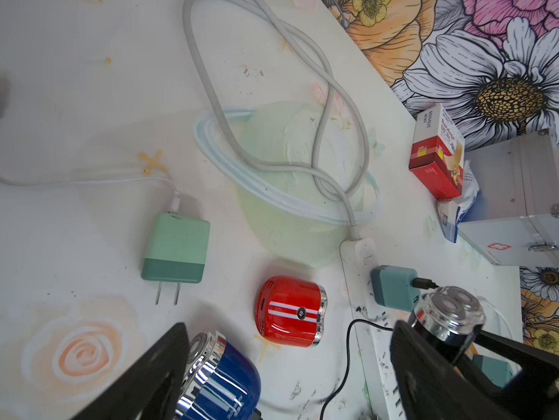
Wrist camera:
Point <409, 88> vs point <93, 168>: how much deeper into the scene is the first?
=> 26.0 centimeters
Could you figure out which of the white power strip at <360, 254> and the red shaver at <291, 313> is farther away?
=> the white power strip
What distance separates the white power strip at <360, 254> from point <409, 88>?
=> 35.3 centimeters
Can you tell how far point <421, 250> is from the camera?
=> 40.2 centimeters
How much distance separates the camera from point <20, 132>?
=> 16.3 centimeters
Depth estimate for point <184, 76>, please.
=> 22.4 centimeters
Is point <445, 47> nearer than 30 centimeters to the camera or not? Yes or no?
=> no
